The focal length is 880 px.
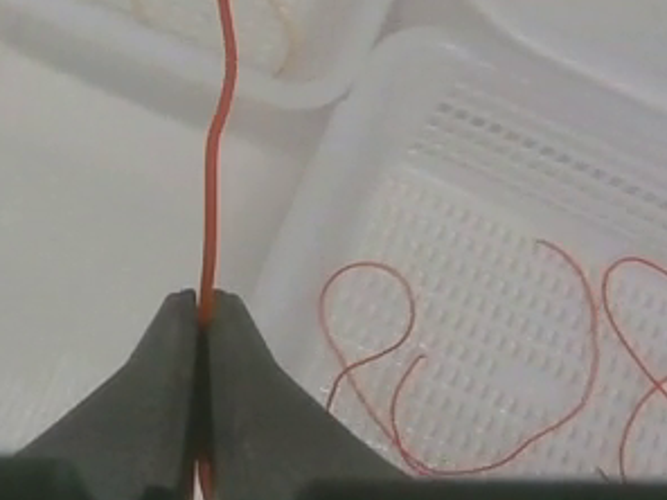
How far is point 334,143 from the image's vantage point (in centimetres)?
44.8

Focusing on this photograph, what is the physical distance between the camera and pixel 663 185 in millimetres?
528

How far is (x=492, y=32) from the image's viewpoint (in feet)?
1.482

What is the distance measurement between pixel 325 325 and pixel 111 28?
213mm

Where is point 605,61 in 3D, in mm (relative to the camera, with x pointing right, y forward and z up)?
(133, 452, 94)

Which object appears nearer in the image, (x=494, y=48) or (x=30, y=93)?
(x=494, y=48)

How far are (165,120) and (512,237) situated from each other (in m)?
0.230

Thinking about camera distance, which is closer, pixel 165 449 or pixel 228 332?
pixel 165 449

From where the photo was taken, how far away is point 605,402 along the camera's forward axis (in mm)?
560

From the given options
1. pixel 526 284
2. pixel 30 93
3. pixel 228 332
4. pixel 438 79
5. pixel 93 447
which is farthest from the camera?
pixel 526 284

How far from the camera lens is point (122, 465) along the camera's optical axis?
0.076m

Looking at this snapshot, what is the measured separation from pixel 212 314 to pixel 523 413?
0.445 metres

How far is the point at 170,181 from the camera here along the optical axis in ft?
1.762

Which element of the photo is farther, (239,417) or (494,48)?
(494,48)

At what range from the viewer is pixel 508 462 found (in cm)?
53.6

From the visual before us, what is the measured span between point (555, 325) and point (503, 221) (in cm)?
7.1

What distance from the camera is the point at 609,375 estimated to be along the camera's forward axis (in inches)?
22.25

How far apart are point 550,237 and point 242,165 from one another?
0.199m

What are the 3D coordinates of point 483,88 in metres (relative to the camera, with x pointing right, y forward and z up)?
(0.081, 0.494, 0.090)

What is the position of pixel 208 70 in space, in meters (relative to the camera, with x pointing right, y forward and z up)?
(-0.064, 0.446, 0.093)

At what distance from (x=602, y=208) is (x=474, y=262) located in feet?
0.272

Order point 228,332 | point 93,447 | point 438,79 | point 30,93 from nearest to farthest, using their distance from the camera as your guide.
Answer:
point 93,447 < point 228,332 < point 438,79 < point 30,93

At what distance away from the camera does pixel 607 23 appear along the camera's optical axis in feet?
2.070
